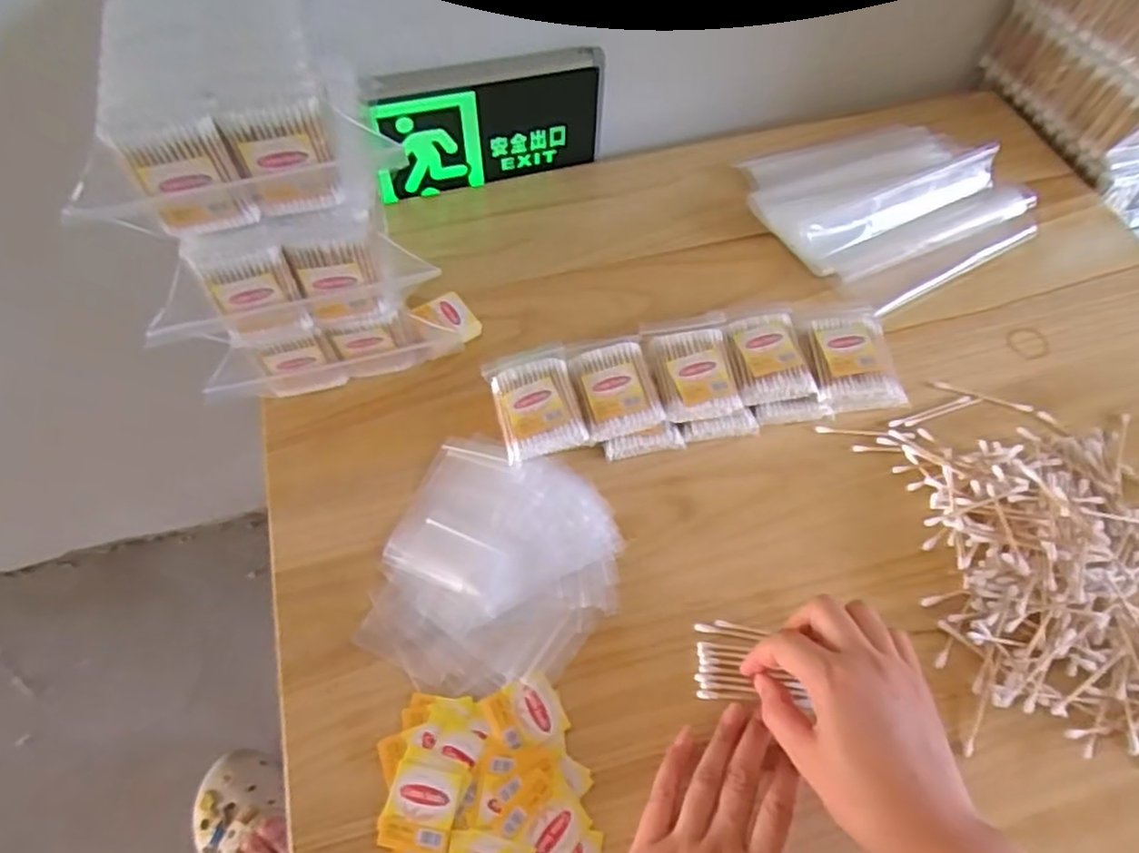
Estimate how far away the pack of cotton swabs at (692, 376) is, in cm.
52.7
